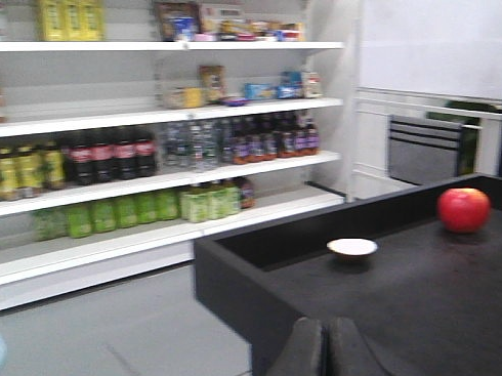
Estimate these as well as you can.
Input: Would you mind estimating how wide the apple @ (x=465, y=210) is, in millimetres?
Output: 100 mm
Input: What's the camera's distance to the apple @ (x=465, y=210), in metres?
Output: 0.986 m
